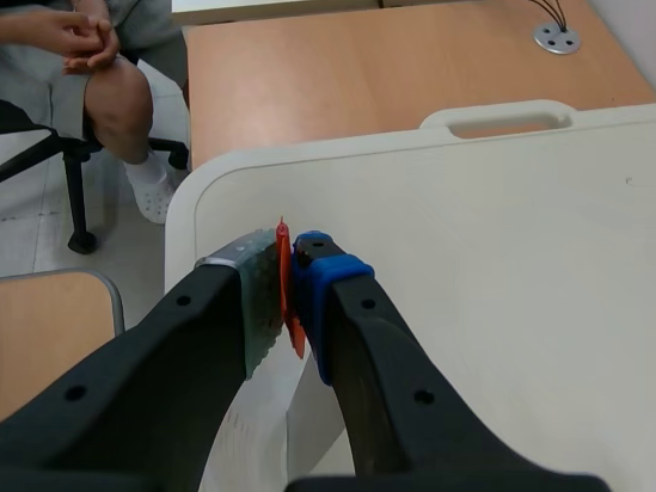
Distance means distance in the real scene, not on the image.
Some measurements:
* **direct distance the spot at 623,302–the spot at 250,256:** 11.1 inches
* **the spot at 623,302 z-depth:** 11.6 inches
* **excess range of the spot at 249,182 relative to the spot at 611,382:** 2.5 inches
